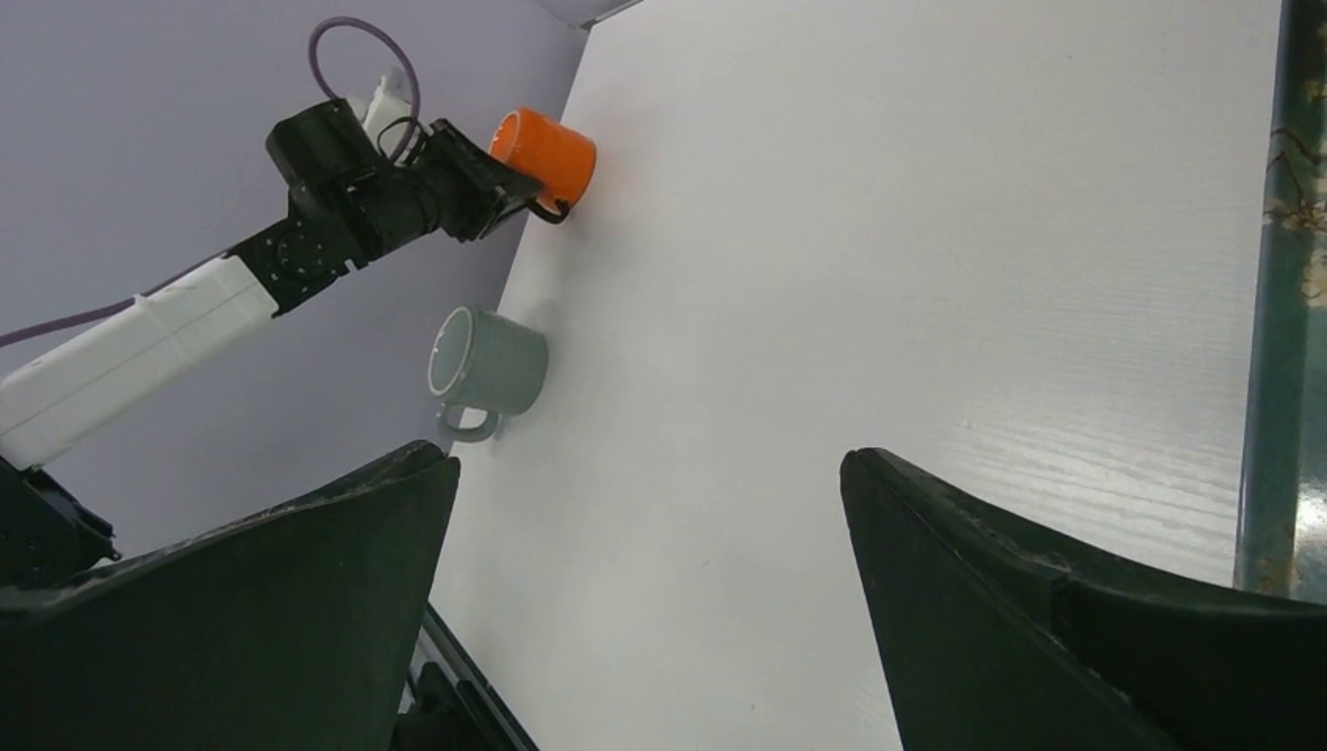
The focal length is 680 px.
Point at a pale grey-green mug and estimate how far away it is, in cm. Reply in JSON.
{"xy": [490, 352], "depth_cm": 63.3}
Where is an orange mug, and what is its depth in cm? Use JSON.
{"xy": [537, 147], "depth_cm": 67.4}
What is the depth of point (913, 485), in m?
0.11
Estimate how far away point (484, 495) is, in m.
0.70
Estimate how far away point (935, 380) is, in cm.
35.1
